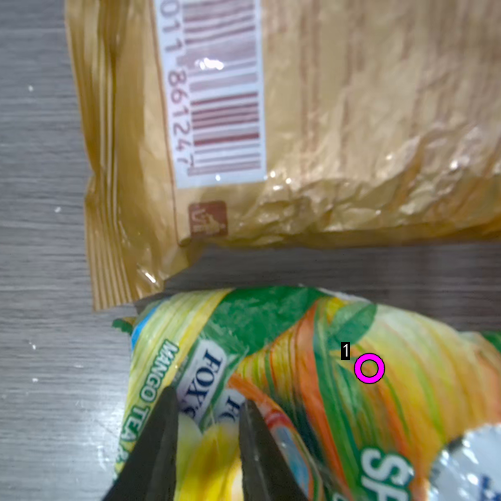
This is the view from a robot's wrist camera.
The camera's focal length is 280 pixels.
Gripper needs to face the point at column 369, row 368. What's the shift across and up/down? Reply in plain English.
You'd go 1.7 in to the right and 1.0 in up.
